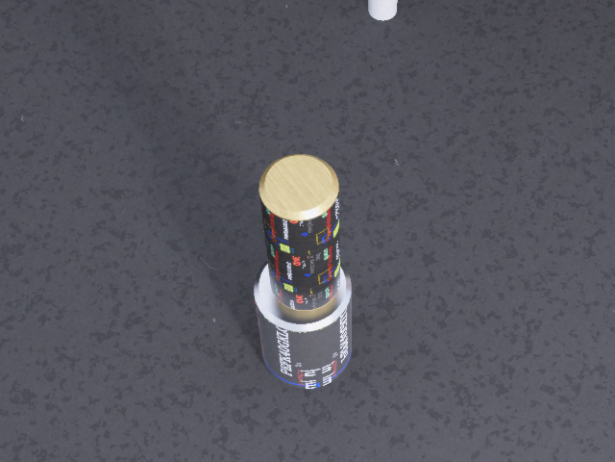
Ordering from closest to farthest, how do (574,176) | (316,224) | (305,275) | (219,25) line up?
(316,224)
(305,275)
(574,176)
(219,25)

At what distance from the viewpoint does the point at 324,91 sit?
1155mm

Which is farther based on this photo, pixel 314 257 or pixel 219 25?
pixel 219 25

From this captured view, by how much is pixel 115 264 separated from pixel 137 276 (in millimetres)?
24

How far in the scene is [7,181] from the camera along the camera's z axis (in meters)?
1.112

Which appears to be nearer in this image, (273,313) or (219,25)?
(273,313)

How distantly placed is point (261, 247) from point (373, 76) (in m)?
0.215

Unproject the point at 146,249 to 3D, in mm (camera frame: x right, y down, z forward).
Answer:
(-141, 16, 1069)

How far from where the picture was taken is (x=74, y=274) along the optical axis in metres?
1.058

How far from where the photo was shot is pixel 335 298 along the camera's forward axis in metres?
0.912

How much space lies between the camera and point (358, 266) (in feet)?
3.455

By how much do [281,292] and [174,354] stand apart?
164mm

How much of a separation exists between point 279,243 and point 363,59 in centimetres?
39.3

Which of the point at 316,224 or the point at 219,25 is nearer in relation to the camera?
the point at 316,224

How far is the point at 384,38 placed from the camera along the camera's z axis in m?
1.187

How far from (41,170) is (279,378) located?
309mm

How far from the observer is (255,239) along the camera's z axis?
1071mm

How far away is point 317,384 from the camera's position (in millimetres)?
984

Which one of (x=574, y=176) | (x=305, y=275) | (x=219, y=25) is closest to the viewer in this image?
(x=305, y=275)

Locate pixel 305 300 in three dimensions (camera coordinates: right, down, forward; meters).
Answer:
(-0.002, 0.051, 0.889)

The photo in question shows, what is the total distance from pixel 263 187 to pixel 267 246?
0.205ft

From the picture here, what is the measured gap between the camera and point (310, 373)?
965 mm

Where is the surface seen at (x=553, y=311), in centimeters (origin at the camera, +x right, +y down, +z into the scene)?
(20.6, 6.7, 102.4)
